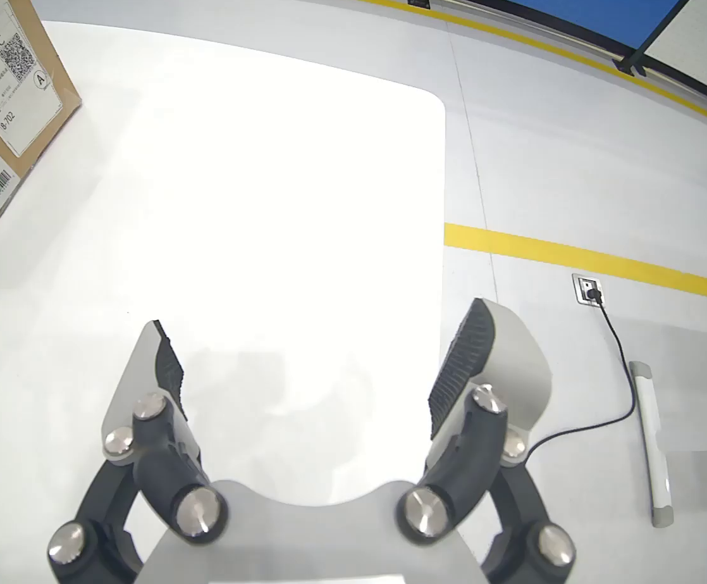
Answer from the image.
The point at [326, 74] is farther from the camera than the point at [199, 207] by 4 in.
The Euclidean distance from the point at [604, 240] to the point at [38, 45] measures 62 in.
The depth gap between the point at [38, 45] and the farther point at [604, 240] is 39 in.
